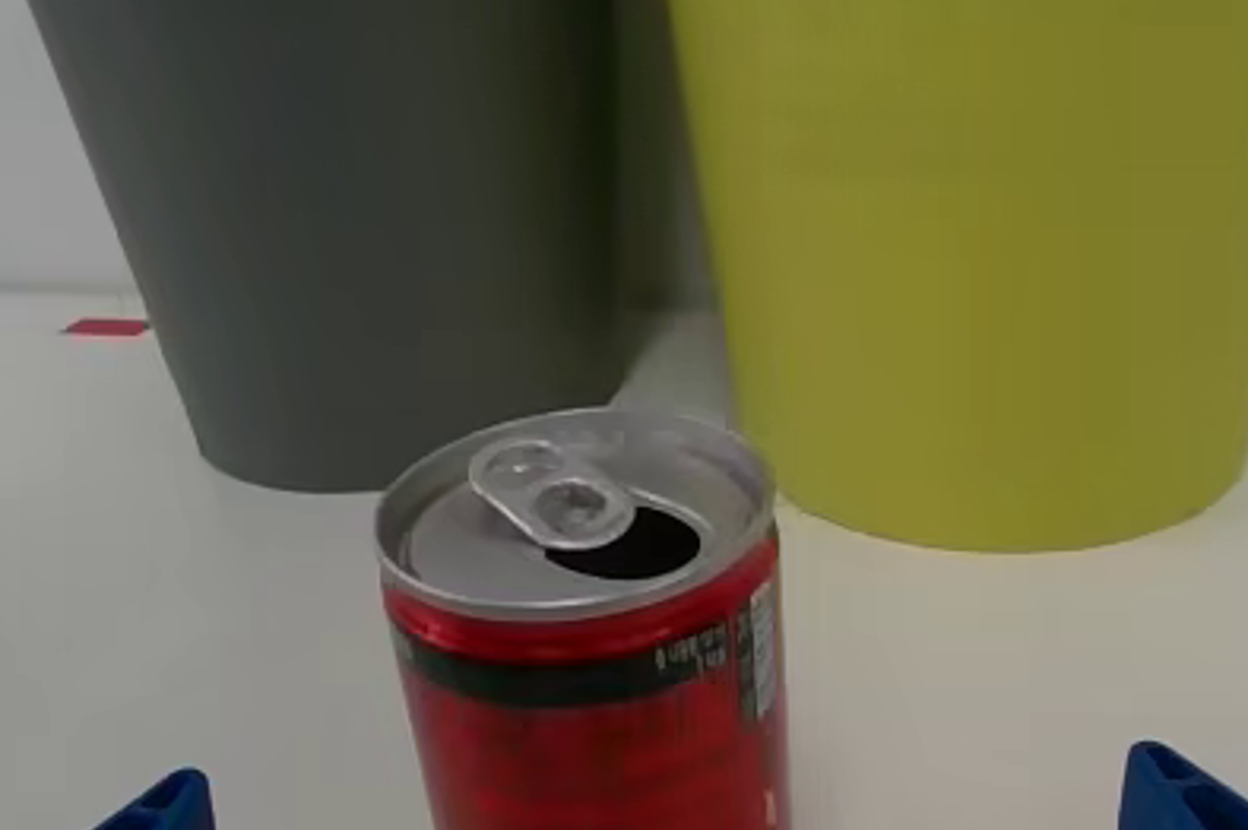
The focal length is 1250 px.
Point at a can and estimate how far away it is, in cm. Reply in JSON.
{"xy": [587, 780], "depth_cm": 14.8}
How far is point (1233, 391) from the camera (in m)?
0.33
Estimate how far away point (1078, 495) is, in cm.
32.7
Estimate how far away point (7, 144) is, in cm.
59.8
